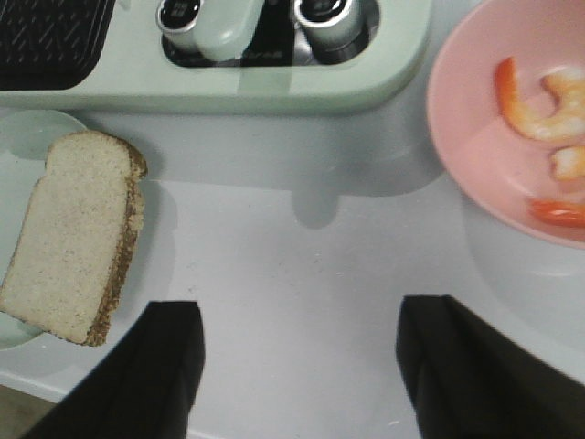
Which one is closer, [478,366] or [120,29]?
[478,366]

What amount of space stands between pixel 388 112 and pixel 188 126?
0.145 m

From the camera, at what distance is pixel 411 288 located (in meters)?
0.254

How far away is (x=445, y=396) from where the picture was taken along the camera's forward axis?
0.247 ft

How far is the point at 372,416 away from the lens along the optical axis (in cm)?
24.5

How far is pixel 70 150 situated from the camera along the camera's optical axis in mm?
322

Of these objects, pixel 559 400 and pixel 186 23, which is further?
pixel 186 23

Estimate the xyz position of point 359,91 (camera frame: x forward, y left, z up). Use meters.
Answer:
(0.231, -0.036, 0.060)

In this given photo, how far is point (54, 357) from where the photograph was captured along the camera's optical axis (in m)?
0.324

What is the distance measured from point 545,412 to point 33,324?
30.7 centimetres

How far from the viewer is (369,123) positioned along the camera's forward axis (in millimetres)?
287

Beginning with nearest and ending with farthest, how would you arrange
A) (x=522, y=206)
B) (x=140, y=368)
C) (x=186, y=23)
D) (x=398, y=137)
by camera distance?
1. (x=140, y=368)
2. (x=522, y=206)
3. (x=186, y=23)
4. (x=398, y=137)

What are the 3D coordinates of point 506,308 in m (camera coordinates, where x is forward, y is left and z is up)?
(0.236, -0.113, -0.052)

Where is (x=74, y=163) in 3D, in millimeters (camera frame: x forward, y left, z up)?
(318, 151, 32)

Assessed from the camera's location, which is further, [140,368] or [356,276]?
[356,276]

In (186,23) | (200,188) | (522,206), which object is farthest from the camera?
(200,188)

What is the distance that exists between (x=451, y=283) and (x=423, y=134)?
0.089 m

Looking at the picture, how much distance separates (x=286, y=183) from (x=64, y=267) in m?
0.155

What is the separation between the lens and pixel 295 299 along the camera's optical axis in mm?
275

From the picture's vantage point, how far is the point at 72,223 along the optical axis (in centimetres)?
30.4

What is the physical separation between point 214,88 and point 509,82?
16.0 centimetres

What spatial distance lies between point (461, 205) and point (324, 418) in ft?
0.466

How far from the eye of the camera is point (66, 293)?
0.939ft
